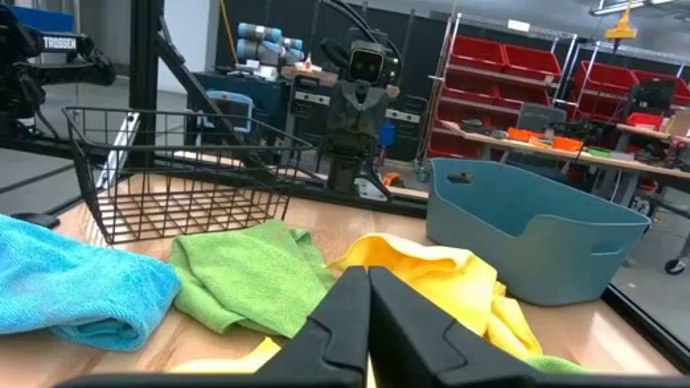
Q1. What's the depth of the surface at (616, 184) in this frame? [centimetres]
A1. 332.7 cm

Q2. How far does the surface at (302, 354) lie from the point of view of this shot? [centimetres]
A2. 6.1 cm

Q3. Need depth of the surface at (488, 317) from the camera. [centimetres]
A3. 40.4 cm

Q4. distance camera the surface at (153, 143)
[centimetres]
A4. 73.6 cm

